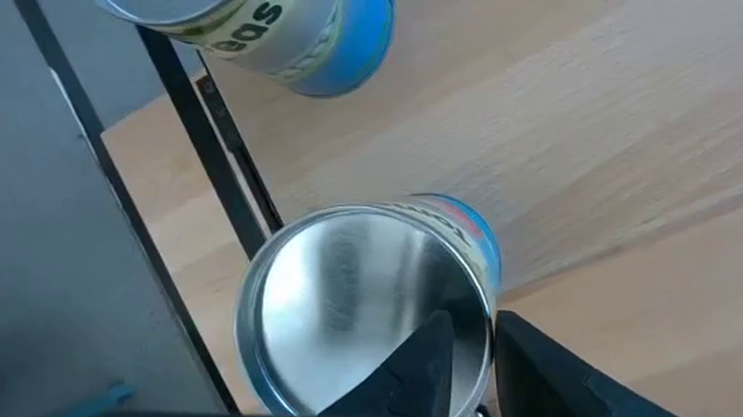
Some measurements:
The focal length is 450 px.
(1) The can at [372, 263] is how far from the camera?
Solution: 11.7 centimeters
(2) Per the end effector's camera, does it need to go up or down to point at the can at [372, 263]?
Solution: Up
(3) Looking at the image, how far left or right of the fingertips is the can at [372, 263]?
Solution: 2.5 centimeters left
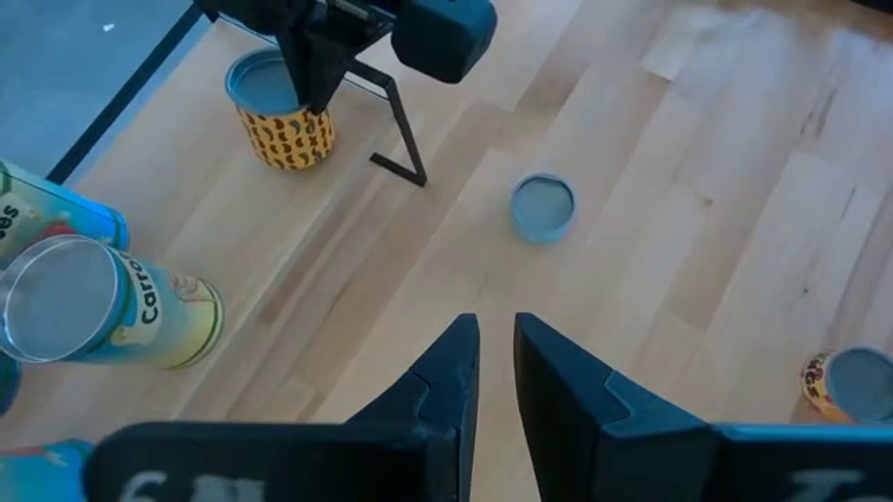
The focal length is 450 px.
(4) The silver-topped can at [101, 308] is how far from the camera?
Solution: 23.2 centimeters
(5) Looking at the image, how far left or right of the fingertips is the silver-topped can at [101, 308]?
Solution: 19.2 centimeters left
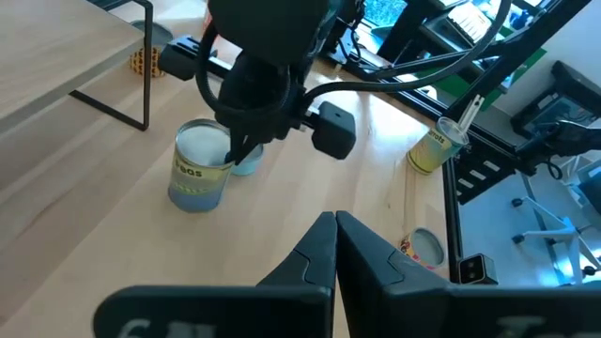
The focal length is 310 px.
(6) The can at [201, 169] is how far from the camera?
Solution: 31.2 centimeters
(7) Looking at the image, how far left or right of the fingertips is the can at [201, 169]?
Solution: 11.5 centimeters left
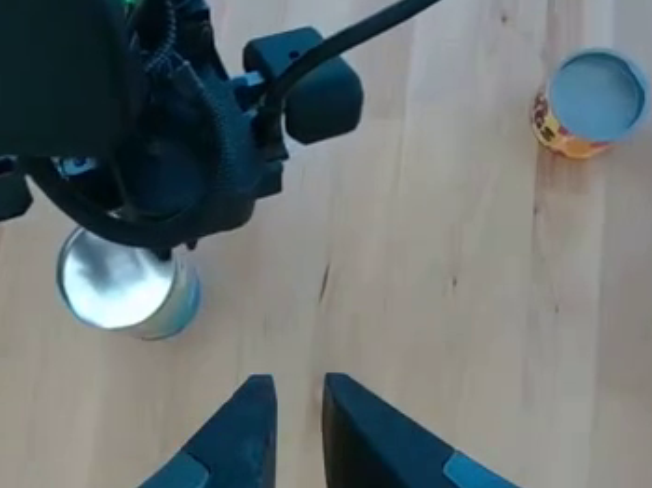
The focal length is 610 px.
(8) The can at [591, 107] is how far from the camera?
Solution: 39.7 centimeters
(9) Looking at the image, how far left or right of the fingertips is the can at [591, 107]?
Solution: 22.3 centimeters right
